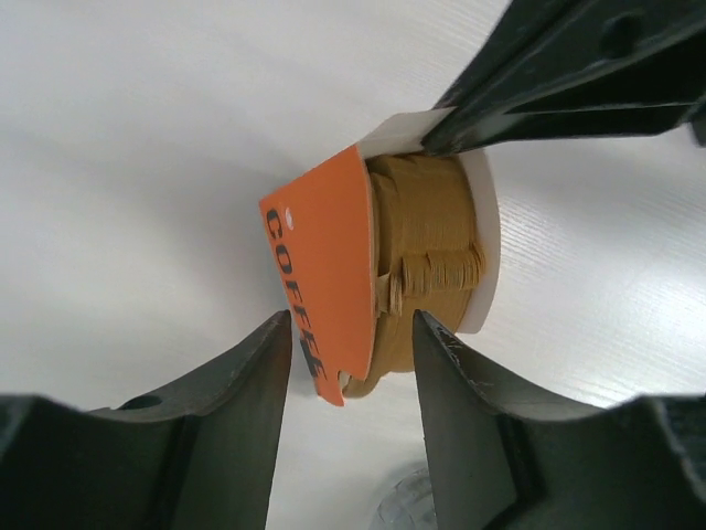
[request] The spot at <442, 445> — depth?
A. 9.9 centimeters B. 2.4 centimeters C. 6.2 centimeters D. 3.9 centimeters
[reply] A.
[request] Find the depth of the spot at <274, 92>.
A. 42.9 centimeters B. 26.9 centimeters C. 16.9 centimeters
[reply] B.
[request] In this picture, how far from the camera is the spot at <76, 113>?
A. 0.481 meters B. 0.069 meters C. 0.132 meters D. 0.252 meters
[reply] D.
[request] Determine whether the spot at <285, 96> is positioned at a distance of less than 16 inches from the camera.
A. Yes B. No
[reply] A.
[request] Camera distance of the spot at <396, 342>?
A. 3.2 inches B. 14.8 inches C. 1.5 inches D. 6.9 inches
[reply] D.
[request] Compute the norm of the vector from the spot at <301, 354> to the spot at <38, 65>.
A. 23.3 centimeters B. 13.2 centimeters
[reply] A.
